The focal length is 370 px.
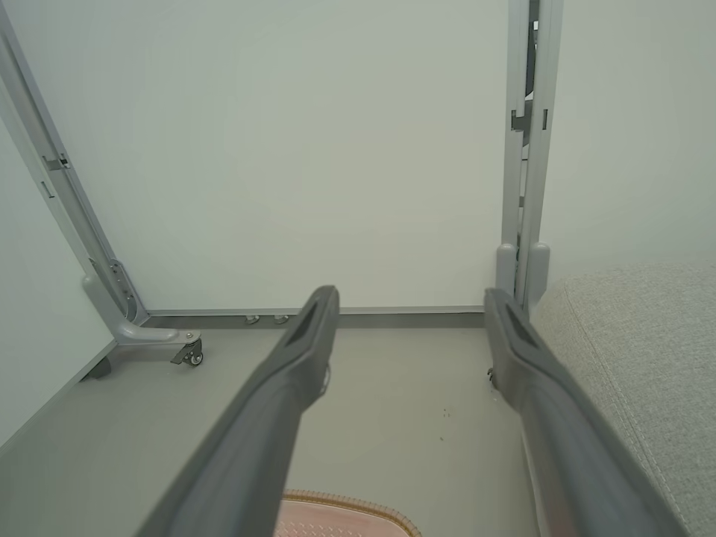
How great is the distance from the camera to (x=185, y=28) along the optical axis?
0.686 m

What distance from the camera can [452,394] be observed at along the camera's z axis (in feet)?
2.341

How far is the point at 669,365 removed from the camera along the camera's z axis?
0.901 ft

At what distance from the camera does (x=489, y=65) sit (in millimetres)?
607

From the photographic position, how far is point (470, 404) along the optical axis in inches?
27.00

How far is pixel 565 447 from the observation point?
61mm

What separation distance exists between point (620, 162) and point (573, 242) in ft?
0.568

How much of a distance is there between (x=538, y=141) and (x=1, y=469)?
123.3 cm

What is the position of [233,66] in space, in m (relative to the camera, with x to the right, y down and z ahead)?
(-0.231, -0.378, 0.702)

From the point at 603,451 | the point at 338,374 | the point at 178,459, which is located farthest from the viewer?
the point at 338,374

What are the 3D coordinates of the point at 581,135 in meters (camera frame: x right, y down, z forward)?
(0.405, -0.242, 0.620)

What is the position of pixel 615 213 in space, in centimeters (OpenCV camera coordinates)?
(50.7, -10.8, 66.7)

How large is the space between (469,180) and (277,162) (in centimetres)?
39.5

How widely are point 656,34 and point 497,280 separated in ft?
1.673

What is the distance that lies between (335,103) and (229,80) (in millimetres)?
207

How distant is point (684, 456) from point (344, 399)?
2.005 ft

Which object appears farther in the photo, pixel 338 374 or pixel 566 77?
pixel 338 374

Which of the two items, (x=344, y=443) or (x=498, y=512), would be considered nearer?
(x=498, y=512)

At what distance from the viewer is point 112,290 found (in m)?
0.959

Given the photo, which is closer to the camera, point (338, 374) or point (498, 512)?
point (498, 512)

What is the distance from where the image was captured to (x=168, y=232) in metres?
0.917

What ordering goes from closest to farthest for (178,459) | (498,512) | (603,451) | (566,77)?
(603,451), (498,512), (566,77), (178,459)

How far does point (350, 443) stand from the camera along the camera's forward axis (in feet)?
2.197
